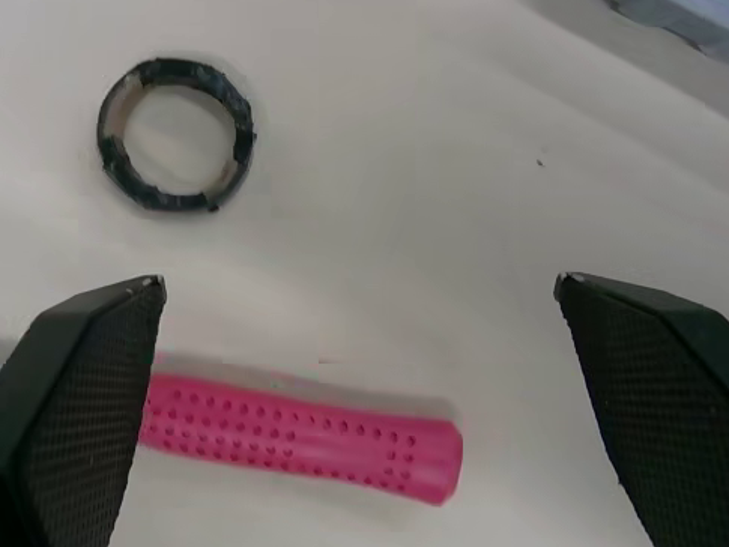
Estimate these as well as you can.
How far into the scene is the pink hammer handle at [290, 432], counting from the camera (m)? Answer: 0.162 meters
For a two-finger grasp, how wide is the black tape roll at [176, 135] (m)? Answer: 0.044 meters
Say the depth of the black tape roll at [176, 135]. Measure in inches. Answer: 6.7 inches
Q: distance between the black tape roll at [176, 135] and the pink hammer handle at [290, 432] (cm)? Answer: 9.0 centimeters
